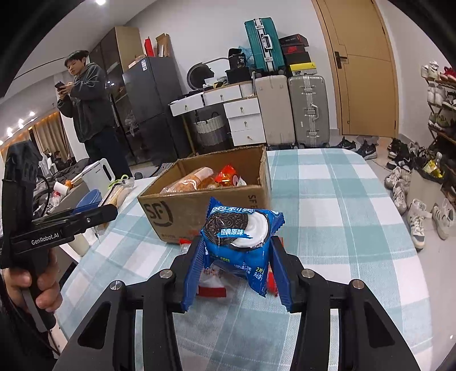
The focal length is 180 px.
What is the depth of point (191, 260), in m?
0.08
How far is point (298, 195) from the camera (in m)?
0.39
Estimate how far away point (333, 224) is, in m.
0.29
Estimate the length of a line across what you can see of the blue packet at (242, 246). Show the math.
Actual span ≈ 4.6 cm
Edge pixels: (201, 235), (268, 253)
Span in pixels = √((268 − 201)² + (253 − 235)²) = 69 px
